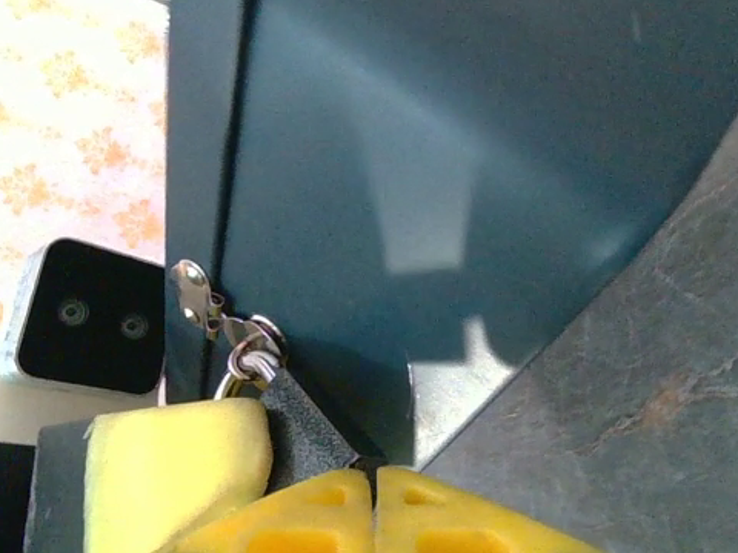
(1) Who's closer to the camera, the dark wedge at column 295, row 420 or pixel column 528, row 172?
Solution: pixel column 528, row 172
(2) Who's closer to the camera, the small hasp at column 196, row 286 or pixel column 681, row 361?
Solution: the small hasp at column 196, row 286
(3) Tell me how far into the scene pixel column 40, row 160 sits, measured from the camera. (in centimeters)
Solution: That's 66.9 cm.
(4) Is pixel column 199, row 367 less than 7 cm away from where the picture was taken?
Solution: No
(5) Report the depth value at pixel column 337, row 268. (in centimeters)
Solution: Roughly 9.4 cm.
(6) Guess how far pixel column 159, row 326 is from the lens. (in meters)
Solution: It's 0.189 m away.
